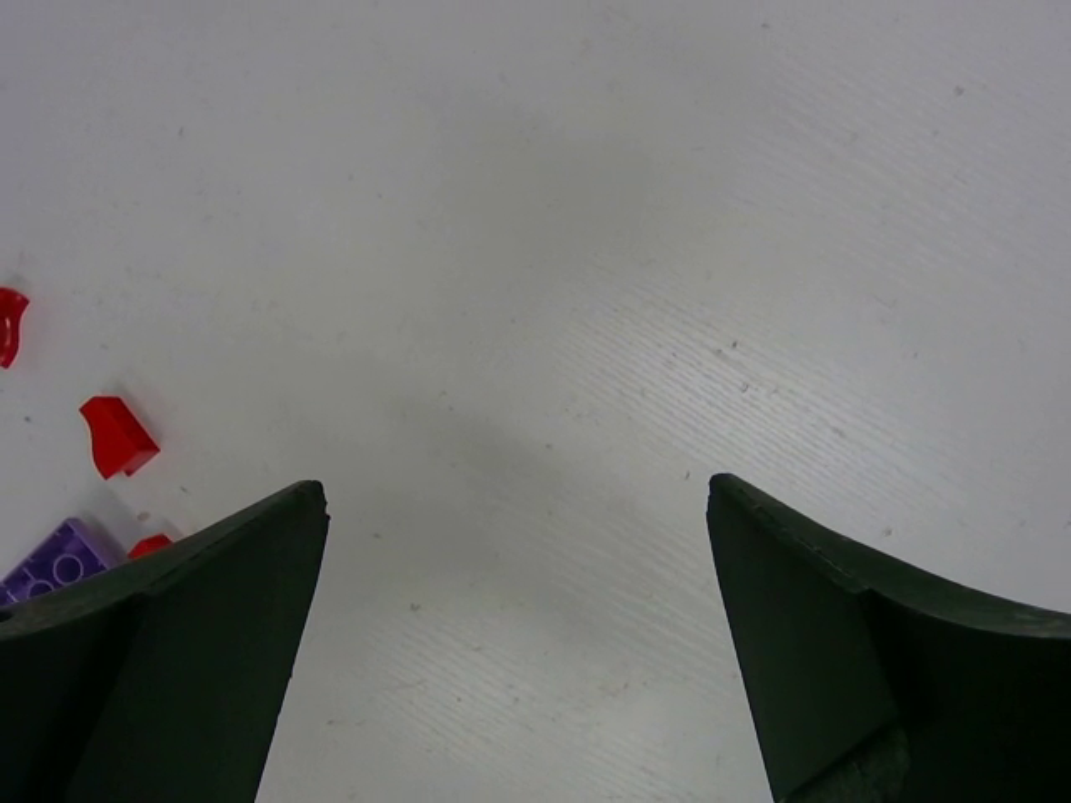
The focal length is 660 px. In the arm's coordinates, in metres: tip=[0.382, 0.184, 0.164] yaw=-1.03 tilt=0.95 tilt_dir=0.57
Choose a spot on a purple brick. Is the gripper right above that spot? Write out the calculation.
Purple brick: at (72, 552)
Where the gripper would land: (543, 476)
Gap right in the picture ~ -0.197 m
Gap up in the picture ~ -0.030 m
Picture right, in the arm's axes = (cos(yaw), sin(yaw)) = (cos(-1.03), sin(-1.03)) = (0.515, -0.857)
Picture up, in the arm's axes = (-sin(yaw), cos(yaw)) = (0.857, 0.515)
Move = gap right * picture right + gap up * picture up = -0.197 * (0.515, -0.857) + (-0.030) * (0.857, 0.515) = (-0.127, 0.153) m
New position = tip + move = (0.382, 0.184) + (-0.127, 0.153) = (0.255, 0.337) m
Length of the move = sqrt((-0.127)**2 + 0.153**2) = 0.199 m
Lined up (within 0.02 m)? 0.199 >= 0.02, so no
